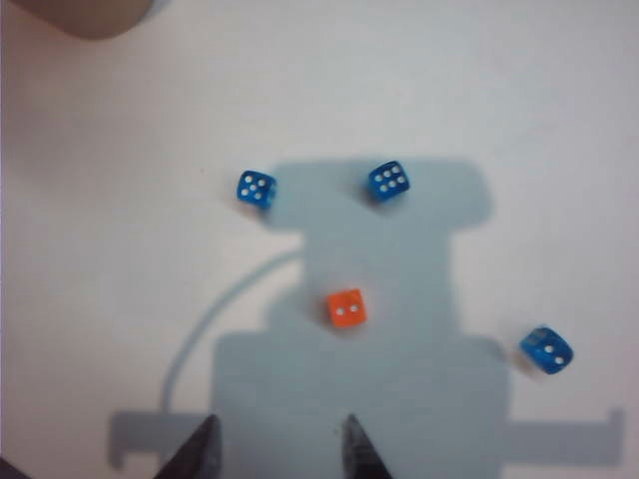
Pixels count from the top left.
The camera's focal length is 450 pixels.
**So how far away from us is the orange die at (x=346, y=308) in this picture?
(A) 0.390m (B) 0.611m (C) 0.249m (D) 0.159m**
D

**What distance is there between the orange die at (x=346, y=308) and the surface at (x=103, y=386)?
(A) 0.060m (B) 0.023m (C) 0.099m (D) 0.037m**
C

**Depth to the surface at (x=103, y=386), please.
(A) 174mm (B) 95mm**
A

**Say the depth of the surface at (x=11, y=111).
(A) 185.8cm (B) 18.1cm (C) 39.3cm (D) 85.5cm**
B

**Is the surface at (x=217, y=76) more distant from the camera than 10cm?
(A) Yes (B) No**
A

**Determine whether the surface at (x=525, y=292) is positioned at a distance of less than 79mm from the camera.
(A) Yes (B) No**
B

